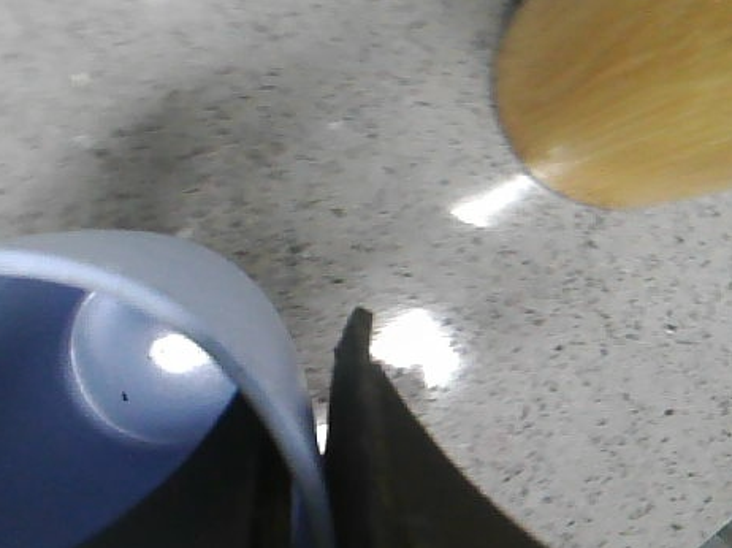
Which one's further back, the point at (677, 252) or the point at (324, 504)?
the point at (677, 252)
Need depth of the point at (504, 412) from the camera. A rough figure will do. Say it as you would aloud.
twenty-four centimetres
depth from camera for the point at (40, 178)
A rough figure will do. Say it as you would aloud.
twenty-three centimetres
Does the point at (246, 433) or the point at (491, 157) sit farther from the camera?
the point at (491, 157)
